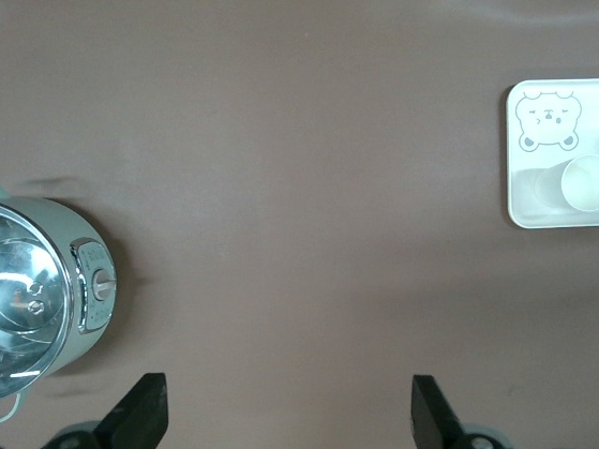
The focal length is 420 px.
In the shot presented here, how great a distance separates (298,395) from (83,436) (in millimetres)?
566

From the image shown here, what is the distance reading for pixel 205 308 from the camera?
628mm

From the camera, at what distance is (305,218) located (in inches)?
24.58

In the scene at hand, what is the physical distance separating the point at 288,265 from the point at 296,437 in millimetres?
271

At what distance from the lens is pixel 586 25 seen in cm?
61.9

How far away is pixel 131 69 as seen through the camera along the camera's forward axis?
61.9cm

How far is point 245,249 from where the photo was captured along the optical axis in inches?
24.63

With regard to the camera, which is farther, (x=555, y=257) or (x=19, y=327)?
(x=555, y=257)

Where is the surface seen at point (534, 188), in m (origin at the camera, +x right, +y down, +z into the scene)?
(0.359, -0.056, 0.621)

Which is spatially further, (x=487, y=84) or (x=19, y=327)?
(x=487, y=84)

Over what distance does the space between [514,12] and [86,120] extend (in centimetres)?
65.6

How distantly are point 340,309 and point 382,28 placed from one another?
42.3cm

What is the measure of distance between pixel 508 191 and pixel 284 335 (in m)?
0.407

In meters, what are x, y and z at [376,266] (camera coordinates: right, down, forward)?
(0.117, 0.064, 0.626)

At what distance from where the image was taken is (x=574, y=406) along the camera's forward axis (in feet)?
2.072

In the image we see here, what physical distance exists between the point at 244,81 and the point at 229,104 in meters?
0.040

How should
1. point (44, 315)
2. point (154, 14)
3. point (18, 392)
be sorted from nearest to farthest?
point (18, 392)
point (44, 315)
point (154, 14)

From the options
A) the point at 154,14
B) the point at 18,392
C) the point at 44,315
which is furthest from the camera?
the point at 154,14

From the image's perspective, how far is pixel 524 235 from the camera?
2.053 feet

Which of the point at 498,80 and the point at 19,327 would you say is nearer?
the point at 19,327

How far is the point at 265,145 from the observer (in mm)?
622

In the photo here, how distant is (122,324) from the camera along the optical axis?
0.629 meters

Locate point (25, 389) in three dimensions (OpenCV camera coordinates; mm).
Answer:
(-325, 196, 493)
